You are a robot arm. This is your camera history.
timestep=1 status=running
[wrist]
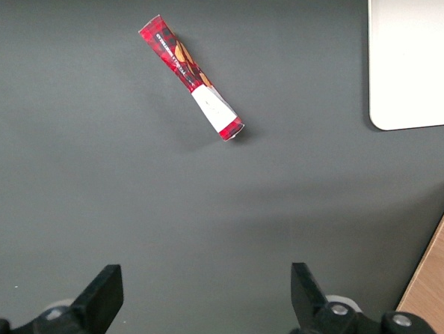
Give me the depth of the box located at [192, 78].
That's 44.2 centimetres.
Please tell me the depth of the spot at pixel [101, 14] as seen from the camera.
52.5 centimetres from the camera.
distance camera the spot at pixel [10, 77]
54.4 centimetres or so.
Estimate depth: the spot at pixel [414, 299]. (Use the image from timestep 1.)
It's roughly 56.6 centimetres from the lens.
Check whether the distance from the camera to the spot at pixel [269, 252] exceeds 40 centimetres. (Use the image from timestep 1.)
Yes.
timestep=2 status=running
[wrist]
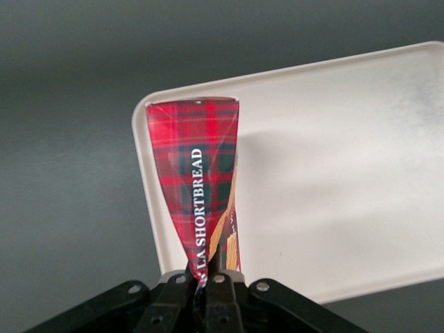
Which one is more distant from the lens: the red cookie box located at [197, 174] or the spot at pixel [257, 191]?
The spot at pixel [257, 191] is the farther one.
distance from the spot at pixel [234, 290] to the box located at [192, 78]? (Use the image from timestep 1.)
About 44.0 centimetres apart.
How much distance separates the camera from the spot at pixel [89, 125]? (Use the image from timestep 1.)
I'd estimate 55.8 centimetres.
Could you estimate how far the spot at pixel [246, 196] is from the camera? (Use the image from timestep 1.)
Close to 57.9 centimetres.
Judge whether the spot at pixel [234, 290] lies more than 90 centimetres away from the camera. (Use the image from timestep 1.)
No.
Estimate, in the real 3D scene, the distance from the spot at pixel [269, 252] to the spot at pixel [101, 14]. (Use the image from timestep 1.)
It comes to 55.4 centimetres.
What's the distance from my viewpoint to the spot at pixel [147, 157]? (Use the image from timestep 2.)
Roughly 29.8 centimetres.
